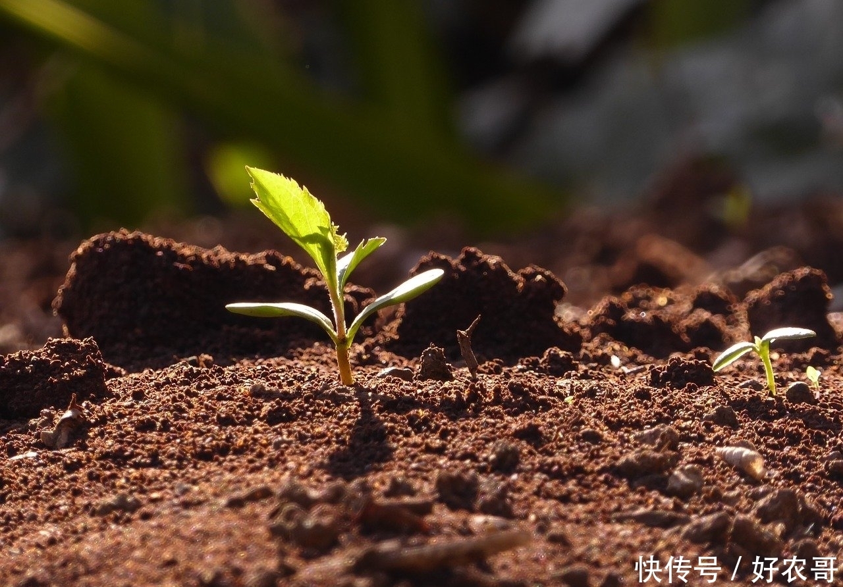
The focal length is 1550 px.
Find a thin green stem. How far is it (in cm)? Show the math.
Position in the image: (342, 339)
Edge pixels: (328, 285), (348, 384)
Size in pixels = sqrt((348 - 328)^2 + (384 - 285)^2) = 101 px
Actual size ≈ 1.9 cm
Depth = focal length * actual size / size in pixels = 1550 * 1.9 / 101 = 29.2 cm
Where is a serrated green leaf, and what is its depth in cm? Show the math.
Position in the image: (299, 219)
Edge pixels: (251, 167), (337, 283)
Size in pixels = sqrt((337 - 251)^2 + (283 - 167)^2) = 144 px
Actual size ≈ 2.8 cm
Depth = focal length * actual size / size in pixels = 1550 * 2.8 / 144 = 30.1 cm
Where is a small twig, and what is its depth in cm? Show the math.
Position in the image: (467, 348)
Edge pixels: (472, 380), (475, 318)
Size in pixels = sqrt((475 - 472)^2 + (380 - 318)^2) = 62 px
Actual size ≈ 1.2 cm
Depth = focal length * actual size / size in pixels = 1550 * 1.2 / 62 = 30.0 cm
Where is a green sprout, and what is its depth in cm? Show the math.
Position in the image: (325, 256)
Edge pixels: (249, 167), (353, 382)
Size in pixels = sqrt((353 - 249)^2 + (382 - 167)^2) = 239 px
Actual size ≈ 4.6 cm
Depth = focal length * actual size / size in pixels = 1550 * 4.6 / 239 = 29.8 cm
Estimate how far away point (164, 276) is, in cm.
34.2
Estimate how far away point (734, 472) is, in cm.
28.1
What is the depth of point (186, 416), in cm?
29.5
